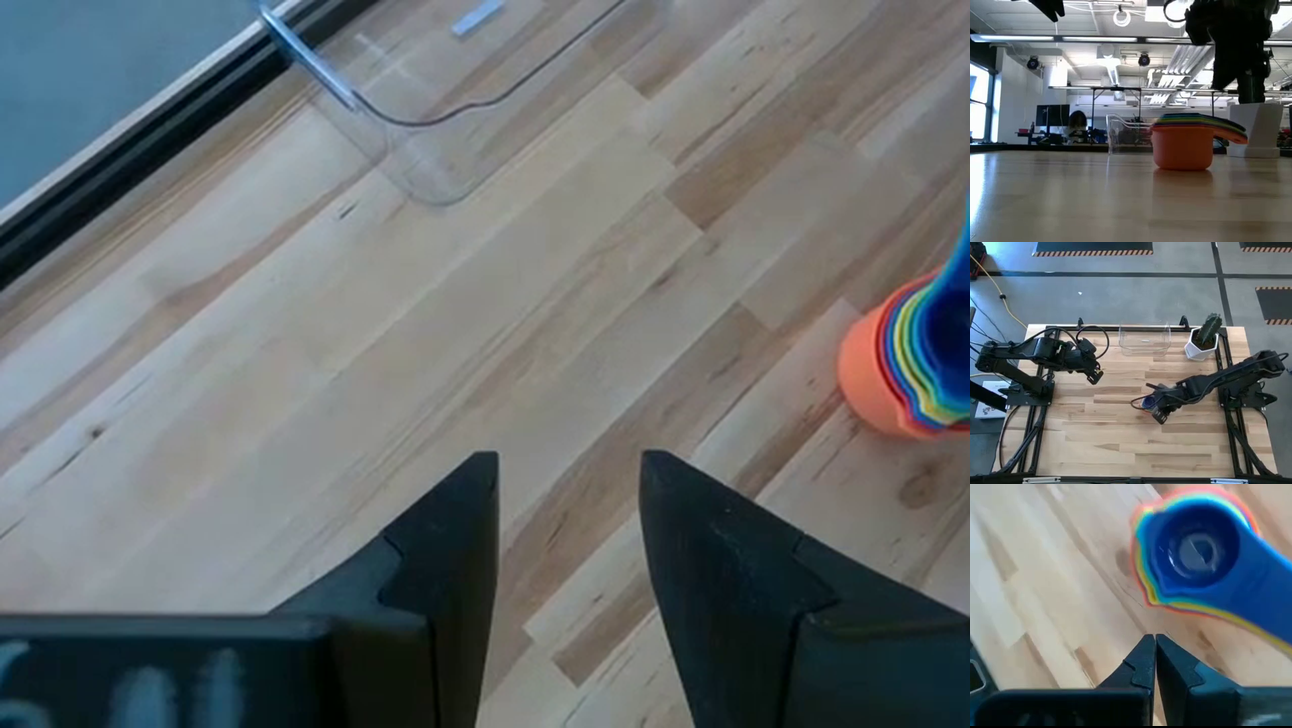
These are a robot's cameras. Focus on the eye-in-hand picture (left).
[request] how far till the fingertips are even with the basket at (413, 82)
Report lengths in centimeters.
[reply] About 38.2 cm.
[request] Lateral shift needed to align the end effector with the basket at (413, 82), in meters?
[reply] Left by 0.082 m.
